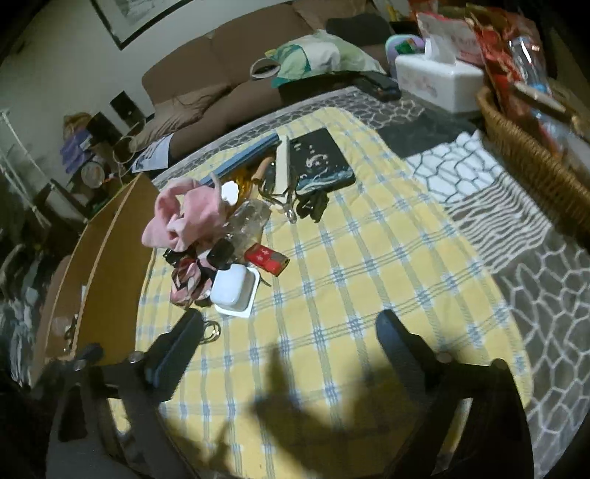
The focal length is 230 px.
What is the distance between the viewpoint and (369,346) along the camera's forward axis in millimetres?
145

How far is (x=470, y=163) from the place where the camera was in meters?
0.196

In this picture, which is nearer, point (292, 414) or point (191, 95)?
point (292, 414)

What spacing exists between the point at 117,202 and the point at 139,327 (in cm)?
30.0

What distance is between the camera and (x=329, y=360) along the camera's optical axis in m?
0.149

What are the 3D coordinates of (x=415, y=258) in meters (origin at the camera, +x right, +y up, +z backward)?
(0.105, -0.011, -0.169)

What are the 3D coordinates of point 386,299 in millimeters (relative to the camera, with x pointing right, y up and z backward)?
(74, -42, -160)

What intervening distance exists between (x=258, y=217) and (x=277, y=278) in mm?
77

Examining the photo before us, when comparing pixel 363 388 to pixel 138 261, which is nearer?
pixel 363 388

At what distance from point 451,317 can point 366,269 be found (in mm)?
82

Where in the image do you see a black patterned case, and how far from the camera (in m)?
(321,162), 0.281 m

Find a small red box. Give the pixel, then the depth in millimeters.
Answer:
[267, 258], 218 millimeters

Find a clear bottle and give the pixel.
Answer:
(251, 217)

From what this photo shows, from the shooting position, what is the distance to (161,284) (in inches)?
10.70

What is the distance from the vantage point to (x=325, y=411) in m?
0.126

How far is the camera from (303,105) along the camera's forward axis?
473 millimetres

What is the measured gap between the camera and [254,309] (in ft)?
0.656

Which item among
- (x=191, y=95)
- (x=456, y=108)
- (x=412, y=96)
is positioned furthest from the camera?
(x=191, y=95)

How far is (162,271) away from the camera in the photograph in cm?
28.8

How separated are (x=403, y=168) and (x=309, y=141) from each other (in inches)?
6.13
